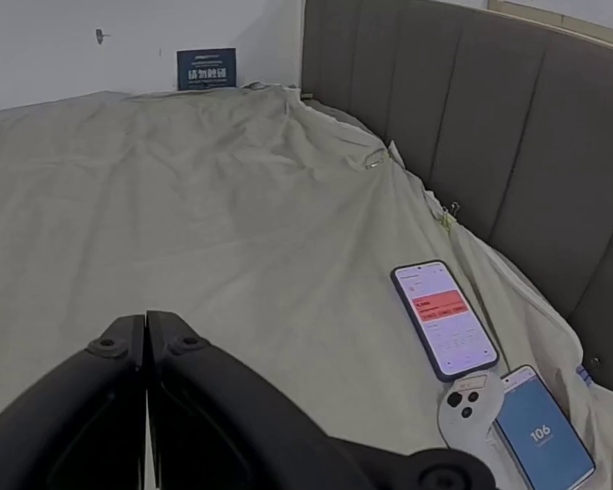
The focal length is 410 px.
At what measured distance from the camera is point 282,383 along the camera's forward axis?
0.400 m

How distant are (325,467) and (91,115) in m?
1.003

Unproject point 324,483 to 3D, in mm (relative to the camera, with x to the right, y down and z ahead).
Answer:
(6, 36, 59)

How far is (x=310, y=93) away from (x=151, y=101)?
16.55 inches

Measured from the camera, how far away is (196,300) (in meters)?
0.458

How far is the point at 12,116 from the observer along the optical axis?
2.672 feet

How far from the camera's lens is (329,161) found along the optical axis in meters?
0.745

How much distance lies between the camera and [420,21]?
0.612 metres

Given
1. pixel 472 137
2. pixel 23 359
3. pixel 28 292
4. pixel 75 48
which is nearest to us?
pixel 23 359

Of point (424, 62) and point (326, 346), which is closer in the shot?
point (326, 346)

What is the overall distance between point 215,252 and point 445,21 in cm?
47.7

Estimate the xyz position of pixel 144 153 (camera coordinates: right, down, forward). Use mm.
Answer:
(-297, -165, 710)

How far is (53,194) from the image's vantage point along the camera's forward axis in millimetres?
571

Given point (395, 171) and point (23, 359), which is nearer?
point (23, 359)

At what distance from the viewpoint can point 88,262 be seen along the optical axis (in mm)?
472

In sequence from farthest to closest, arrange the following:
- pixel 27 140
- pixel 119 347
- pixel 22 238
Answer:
1. pixel 27 140
2. pixel 22 238
3. pixel 119 347

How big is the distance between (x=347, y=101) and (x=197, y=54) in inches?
19.59

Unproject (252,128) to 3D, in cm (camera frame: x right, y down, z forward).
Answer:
(-10.9, -24.1, 83.8)

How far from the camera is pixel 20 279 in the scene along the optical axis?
0.422 metres

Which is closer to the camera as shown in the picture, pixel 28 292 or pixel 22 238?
pixel 28 292

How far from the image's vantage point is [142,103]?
95.0 centimetres

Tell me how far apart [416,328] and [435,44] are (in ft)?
1.353

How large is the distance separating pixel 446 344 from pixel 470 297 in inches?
3.31
